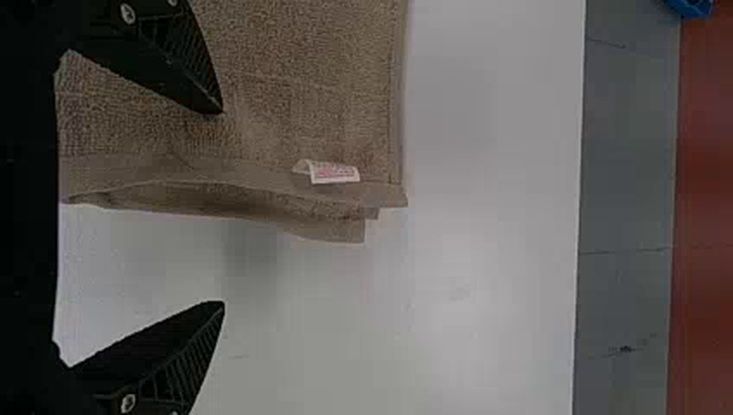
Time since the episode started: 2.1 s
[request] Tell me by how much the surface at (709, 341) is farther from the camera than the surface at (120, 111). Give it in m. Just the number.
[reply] 1.63
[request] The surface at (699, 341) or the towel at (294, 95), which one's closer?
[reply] towel at (294, 95)
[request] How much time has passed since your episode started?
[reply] 2.1 seconds have passed since the episode started.
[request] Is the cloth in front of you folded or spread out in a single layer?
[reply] The cloth is folded, with more than one layer showing at its edge.
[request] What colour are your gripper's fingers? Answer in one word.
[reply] Black
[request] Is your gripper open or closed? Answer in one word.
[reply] Open
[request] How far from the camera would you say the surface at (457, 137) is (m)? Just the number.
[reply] 0.27
